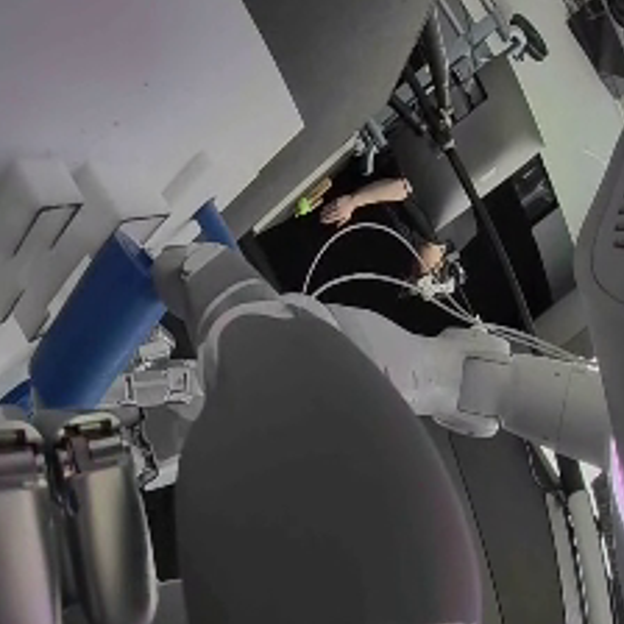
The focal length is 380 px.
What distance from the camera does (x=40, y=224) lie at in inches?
3.15

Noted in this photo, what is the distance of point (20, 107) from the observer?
0.062 m

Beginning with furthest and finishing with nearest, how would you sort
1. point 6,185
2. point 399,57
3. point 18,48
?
point 399,57
point 6,185
point 18,48

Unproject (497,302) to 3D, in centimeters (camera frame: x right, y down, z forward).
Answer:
(135.9, -8.1, 270.8)

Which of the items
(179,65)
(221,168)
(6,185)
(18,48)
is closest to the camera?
(18,48)

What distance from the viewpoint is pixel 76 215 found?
0.321ft

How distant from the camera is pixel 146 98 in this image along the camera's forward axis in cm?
10.5

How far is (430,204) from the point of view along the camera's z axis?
1489 mm

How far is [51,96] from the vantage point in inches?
2.69

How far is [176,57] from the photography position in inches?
3.95

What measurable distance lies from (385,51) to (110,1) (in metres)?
0.325

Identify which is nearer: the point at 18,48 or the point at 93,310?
the point at 18,48

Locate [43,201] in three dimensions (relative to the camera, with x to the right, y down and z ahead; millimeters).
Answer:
(-65, -25, 76)

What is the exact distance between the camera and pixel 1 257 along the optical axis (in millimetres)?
78

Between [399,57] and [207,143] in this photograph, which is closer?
[207,143]

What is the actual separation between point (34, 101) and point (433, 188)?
5.066 feet

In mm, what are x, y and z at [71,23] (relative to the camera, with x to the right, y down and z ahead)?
(-44, -50, 58)

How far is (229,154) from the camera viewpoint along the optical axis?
0.221 meters

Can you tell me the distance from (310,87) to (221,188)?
0.087 meters

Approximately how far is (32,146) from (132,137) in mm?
45

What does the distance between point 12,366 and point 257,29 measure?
0.727 ft

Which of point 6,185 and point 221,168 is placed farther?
point 221,168

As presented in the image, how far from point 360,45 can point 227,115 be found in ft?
0.488
